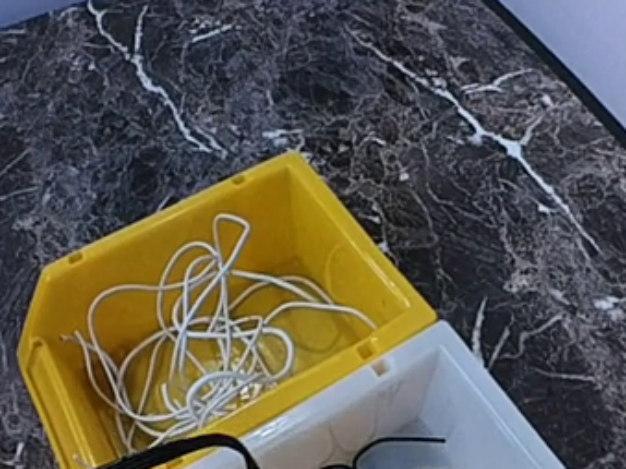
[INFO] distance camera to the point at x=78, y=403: 286 mm
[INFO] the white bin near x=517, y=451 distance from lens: 225 mm
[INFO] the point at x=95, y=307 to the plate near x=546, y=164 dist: not in view
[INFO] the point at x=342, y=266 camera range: 302 mm
